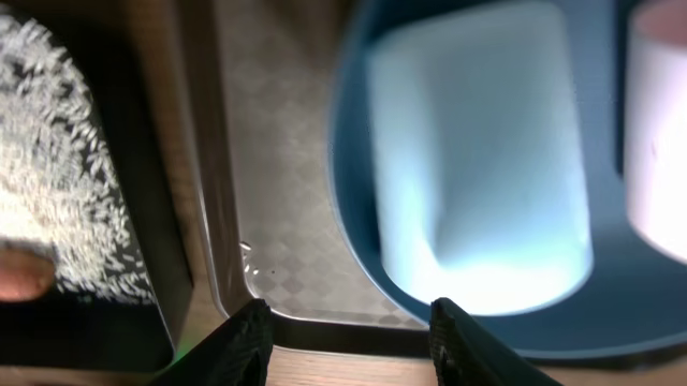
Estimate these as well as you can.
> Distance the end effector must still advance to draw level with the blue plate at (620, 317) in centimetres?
About 4.8 centimeters, forward only.
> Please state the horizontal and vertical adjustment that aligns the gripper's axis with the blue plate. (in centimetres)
12.8 centimeters to the right and 5.0 centimeters down should do it.
